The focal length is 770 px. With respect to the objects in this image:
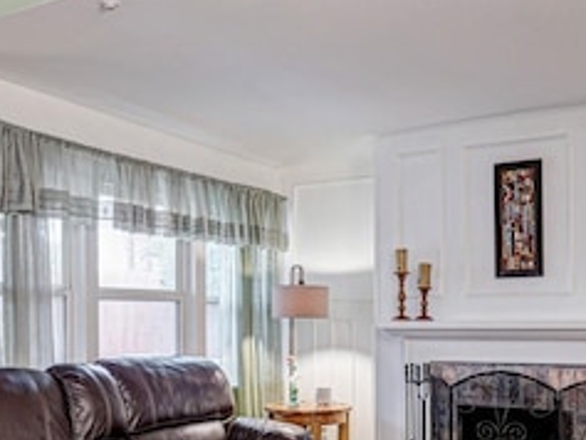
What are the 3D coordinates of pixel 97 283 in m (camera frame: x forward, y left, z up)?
(4.46, 1.12, -0.38)

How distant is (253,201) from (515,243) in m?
1.97

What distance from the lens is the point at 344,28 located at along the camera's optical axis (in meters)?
3.18

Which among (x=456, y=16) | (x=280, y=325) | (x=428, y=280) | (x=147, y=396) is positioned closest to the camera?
(x=456, y=16)

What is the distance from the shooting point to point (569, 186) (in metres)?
4.19

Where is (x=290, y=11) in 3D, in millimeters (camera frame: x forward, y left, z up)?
(3037, 4, 777)

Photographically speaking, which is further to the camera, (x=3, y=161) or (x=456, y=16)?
(x=3, y=161)

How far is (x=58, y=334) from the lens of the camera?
13.7 feet

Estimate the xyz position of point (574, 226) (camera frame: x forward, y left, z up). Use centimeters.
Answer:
(415, -154, -4)

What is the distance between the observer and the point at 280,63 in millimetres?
3608

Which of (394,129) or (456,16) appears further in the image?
(394,129)

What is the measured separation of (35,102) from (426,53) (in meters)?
2.07

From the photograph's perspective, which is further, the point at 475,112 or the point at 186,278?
the point at 186,278

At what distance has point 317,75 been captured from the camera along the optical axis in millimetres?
3758

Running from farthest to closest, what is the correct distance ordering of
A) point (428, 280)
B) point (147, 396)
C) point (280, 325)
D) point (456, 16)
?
point (280, 325) > point (428, 280) > point (147, 396) > point (456, 16)

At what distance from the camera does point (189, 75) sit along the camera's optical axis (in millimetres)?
3838

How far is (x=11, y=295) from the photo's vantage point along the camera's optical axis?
3.85 meters

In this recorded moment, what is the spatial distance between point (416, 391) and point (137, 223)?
6.34 ft

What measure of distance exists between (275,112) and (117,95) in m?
0.86

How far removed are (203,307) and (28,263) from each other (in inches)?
59.8

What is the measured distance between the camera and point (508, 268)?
4296 millimetres

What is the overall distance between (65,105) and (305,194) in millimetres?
2038

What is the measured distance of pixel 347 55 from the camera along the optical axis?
3.48 meters
